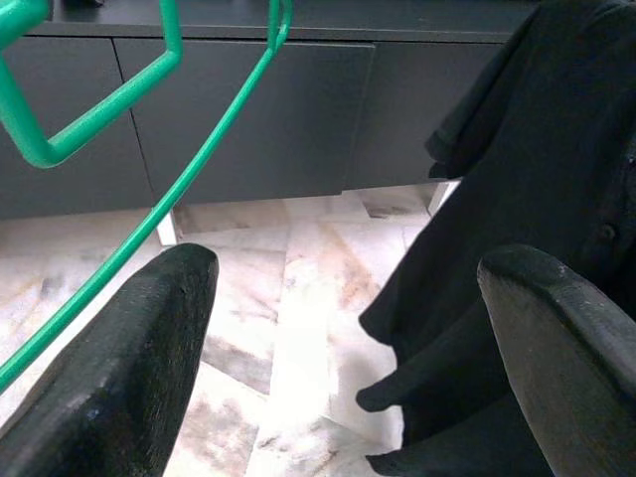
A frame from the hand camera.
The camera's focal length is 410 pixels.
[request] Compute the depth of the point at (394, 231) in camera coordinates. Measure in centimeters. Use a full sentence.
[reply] The picture puts the point at (394, 231) at a depth of 104.5cm.
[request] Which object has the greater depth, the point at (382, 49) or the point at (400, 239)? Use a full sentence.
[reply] Measured from the camera, the farther of the point at (382, 49) and the point at (400, 239) is the point at (400, 239).
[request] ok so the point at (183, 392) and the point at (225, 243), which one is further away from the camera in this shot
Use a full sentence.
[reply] Ranking the point at (183, 392) and the point at (225, 243) by depth, the farther comes out as the point at (225, 243).
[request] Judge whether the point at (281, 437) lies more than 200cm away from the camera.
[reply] No
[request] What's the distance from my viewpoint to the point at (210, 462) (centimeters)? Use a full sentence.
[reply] The distance from the camera to the point at (210, 462) is 66.6cm.
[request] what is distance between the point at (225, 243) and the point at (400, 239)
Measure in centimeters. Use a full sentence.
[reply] The segment joining the point at (225, 243) and the point at (400, 239) has a length of 44.0cm.
